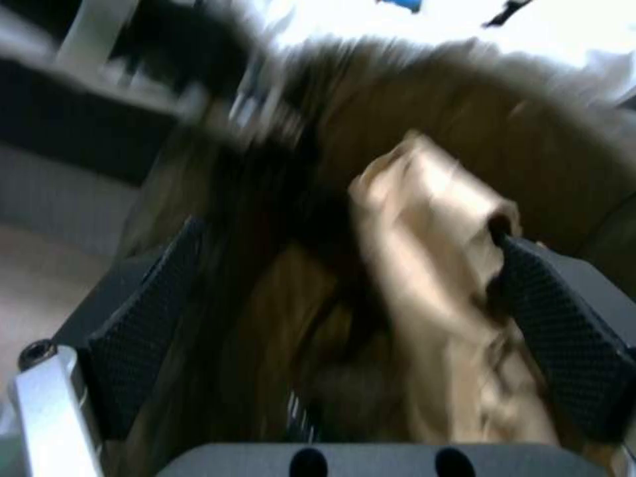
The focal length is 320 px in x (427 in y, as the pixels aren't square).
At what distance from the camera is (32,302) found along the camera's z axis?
54.3 centimetres

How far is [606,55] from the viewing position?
52.3 centimetres
